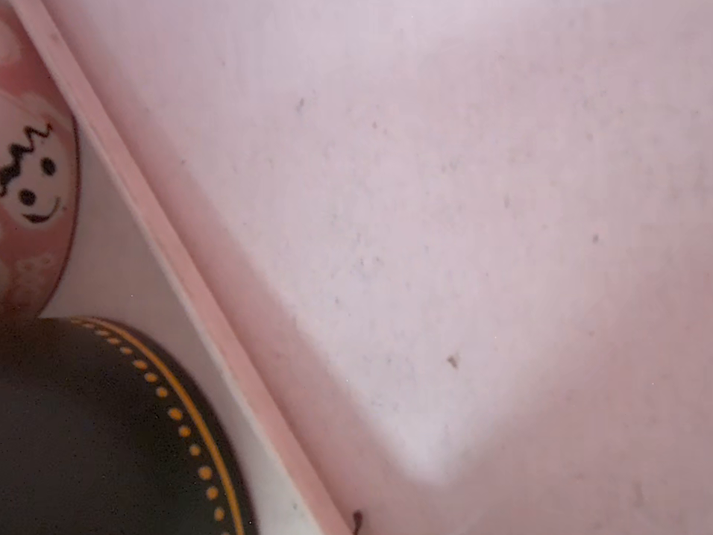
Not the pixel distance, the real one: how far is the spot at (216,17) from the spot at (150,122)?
2.8 cm
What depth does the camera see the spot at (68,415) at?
8.8 cm
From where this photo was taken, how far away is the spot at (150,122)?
12.5 cm
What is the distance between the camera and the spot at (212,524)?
9.4 cm
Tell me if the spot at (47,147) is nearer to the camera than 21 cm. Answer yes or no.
yes
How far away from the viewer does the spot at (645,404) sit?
7.2 cm
